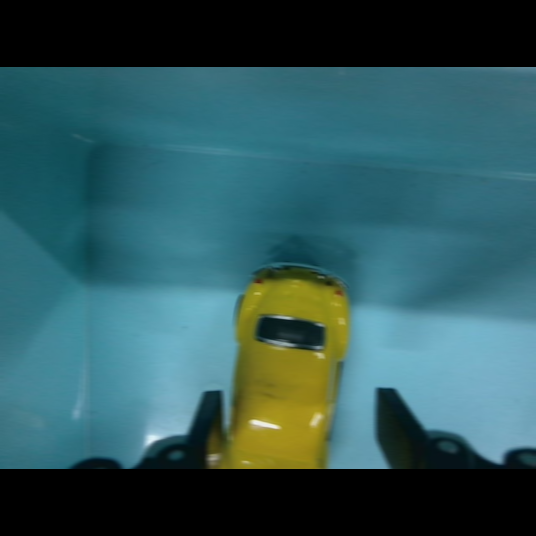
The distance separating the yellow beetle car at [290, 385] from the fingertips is 2 centimetres.
